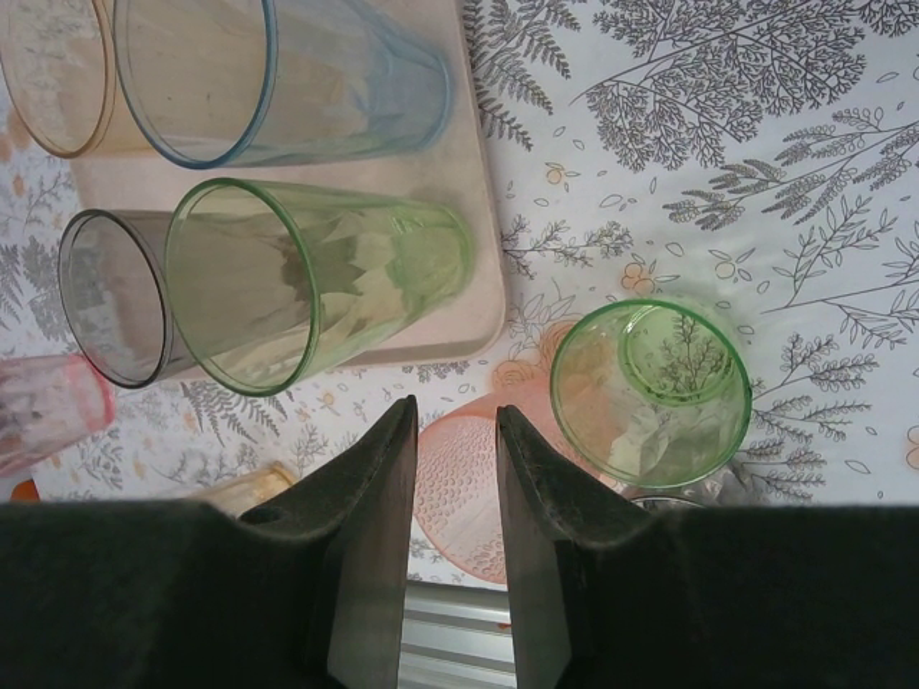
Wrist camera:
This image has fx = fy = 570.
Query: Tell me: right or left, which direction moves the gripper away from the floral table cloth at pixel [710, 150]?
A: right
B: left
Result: B
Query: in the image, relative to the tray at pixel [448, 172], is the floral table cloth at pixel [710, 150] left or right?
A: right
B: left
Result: A
